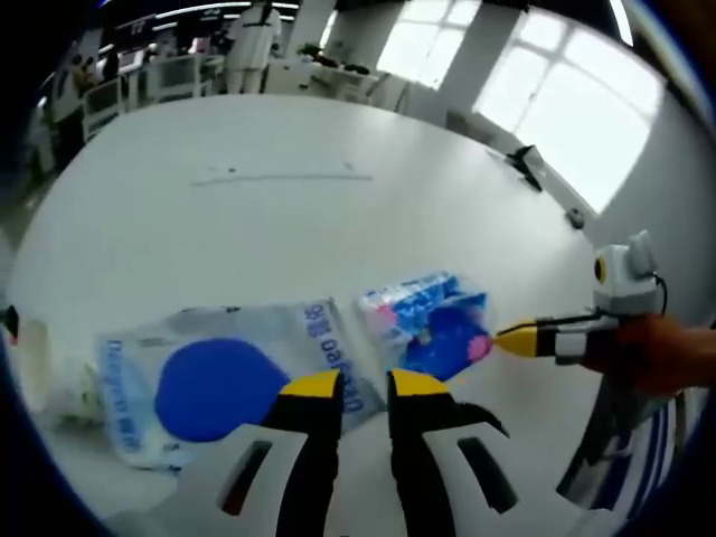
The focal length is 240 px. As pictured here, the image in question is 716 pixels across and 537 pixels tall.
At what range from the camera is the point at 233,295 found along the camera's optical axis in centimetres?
18.5

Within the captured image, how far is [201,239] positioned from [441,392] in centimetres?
25.1

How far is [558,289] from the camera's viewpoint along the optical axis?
0.40m

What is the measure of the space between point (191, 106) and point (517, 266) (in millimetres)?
941

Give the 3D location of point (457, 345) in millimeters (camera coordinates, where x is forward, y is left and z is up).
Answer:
(223, -94, -80)

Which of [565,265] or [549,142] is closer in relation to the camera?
[565,265]

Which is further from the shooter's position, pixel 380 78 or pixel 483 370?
pixel 380 78

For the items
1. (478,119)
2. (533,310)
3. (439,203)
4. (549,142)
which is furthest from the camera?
(478,119)

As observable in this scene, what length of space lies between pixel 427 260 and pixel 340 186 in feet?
0.56

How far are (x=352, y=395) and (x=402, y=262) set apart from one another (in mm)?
169

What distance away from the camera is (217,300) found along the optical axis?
0.580 ft

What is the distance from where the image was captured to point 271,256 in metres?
0.23

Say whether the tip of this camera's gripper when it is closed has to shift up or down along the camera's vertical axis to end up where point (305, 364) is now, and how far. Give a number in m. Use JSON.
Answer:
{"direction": "down", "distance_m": 0.022}

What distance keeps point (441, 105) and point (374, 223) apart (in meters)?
1.50

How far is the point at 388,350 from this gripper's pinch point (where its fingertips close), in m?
0.08

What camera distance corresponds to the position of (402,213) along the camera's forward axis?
349mm

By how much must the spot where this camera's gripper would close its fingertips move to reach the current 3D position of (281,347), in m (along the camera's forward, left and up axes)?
(0.042, 0.061, -0.010)

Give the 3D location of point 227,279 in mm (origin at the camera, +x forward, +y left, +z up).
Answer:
(193, 127, -10)

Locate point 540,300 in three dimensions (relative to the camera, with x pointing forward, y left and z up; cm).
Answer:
(34.1, -31.7, -5.9)

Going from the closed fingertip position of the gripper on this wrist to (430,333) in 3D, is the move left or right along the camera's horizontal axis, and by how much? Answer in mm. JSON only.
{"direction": "right", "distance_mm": 65}

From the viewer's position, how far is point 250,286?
7.75 inches

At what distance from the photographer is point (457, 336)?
0.23m

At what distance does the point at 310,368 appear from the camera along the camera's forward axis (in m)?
0.16

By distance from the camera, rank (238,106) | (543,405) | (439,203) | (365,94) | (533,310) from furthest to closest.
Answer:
(365,94), (238,106), (439,203), (533,310), (543,405)

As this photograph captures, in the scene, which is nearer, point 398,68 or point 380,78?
point 380,78

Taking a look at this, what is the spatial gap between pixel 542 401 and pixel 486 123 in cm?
270.3

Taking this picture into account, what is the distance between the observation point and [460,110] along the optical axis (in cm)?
220.8
